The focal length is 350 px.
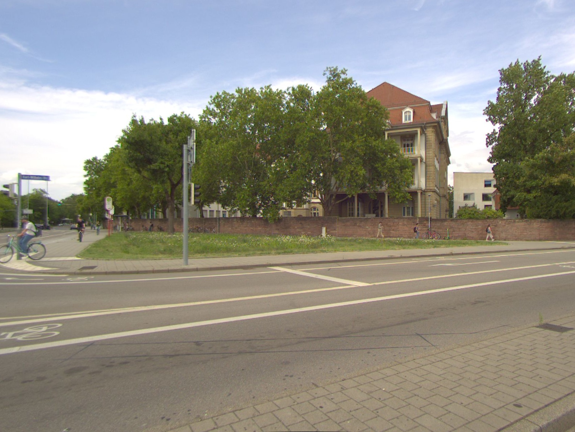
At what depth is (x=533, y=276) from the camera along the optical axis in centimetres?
999

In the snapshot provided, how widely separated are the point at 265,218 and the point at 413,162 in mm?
22608

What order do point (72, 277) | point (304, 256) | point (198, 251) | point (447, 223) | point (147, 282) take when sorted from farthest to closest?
point (447, 223) → point (198, 251) → point (304, 256) → point (72, 277) → point (147, 282)

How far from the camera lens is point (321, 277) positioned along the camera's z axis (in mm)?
10776

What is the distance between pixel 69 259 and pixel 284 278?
9996mm

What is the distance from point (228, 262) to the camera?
1430 centimetres

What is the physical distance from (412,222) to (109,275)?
32.7m

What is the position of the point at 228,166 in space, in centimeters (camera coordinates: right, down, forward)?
(-813, -661, 5015)

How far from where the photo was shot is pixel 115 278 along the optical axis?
1099 cm

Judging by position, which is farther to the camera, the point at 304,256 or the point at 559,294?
the point at 304,256

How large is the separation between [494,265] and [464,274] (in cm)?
328

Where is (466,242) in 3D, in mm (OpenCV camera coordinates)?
(13562, 1942, 25928)

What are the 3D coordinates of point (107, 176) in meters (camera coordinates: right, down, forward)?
(-30.04, -6.37, 61.64)

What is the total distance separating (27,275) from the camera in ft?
38.7

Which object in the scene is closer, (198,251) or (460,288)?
(460,288)

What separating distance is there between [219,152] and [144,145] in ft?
47.6

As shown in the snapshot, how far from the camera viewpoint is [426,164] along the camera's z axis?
1936 inches

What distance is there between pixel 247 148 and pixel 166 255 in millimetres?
36004

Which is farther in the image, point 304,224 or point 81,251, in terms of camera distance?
point 304,224

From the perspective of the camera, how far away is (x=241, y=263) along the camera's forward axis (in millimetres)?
14477

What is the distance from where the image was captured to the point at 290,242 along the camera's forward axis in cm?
2109

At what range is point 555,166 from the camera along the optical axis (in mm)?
37351

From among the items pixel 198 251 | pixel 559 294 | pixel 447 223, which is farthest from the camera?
pixel 447 223
